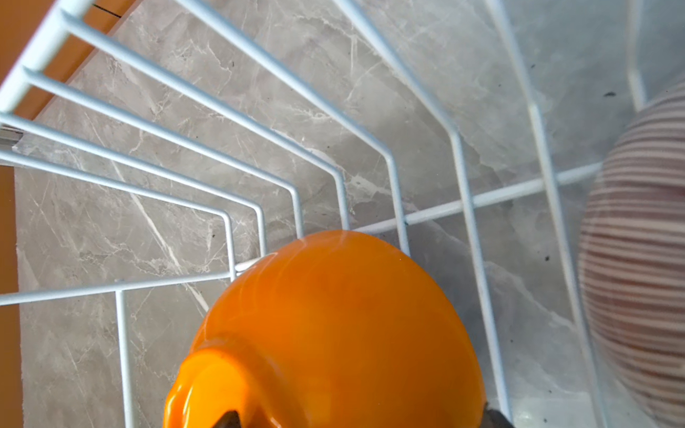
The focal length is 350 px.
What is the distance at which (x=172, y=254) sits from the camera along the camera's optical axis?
271 millimetres

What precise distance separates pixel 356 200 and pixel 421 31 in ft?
0.250

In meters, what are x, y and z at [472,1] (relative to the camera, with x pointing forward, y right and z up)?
(0.144, 0.054, 0.081)

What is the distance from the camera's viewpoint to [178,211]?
0.269 metres

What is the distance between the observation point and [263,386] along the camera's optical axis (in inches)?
3.55

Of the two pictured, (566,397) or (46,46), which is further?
(566,397)

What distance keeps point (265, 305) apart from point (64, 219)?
0.407 meters

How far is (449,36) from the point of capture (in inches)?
5.89

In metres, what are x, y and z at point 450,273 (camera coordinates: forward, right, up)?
(0.143, 0.045, -0.023)

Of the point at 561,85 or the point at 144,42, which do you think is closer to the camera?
the point at 561,85

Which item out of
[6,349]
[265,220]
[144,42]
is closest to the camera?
[265,220]

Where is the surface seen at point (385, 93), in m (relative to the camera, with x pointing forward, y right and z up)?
(0.167, 0.021, 0.053)

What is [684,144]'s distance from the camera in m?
0.058

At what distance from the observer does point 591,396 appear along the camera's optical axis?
0.367ft

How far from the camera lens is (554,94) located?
0.408ft

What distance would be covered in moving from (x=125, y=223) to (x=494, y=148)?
1.014 feet

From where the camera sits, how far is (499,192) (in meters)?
0.133

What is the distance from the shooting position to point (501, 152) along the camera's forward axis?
13.4 centimetres

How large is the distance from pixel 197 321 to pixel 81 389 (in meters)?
0.218

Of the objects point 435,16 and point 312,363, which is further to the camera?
point 435,16

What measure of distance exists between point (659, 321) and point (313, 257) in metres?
0.085

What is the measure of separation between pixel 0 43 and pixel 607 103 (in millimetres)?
545

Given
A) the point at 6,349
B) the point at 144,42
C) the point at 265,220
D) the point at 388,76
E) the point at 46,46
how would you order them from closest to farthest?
1. the point at 46,46
2. the point at 388,76
3. the point at 265,220
4. the point at 144,42
5. the point at 6,349
